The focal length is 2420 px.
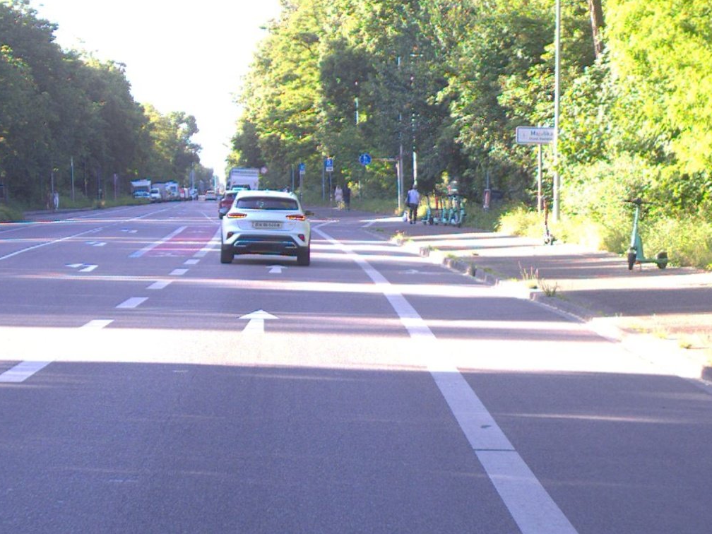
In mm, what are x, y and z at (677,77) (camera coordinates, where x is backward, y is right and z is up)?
(-49753, 6586, 3874)

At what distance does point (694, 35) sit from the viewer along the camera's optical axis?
43.7 metres

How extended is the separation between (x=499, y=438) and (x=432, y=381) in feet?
13.8

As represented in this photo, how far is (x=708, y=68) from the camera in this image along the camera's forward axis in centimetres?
4751

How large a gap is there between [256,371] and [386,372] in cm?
110

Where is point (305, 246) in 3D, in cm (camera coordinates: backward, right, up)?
(-4800, -100, 40)

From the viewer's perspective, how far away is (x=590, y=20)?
256ft

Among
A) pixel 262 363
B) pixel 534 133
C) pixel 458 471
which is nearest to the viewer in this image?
pixel 458 471

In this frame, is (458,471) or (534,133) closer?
(458,471)

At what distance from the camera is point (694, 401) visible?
17.9 meters

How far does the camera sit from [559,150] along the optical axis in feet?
247

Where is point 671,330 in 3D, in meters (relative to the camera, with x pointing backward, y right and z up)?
(-24.98, 3.25, -0.64)

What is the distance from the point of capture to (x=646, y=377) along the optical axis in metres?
20.0

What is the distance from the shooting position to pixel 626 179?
60108 millimetres

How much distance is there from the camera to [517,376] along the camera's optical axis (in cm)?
1997

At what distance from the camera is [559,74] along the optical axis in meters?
76.0

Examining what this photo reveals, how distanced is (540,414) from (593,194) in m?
47.5

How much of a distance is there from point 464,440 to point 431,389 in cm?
365

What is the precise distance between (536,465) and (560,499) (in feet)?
4.89

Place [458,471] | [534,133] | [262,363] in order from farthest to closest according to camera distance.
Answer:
1. [534,133]
2. [262,363]
3. [458,471]

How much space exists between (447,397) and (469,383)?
102 centimetres

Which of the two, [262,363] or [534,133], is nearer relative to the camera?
[262,363]
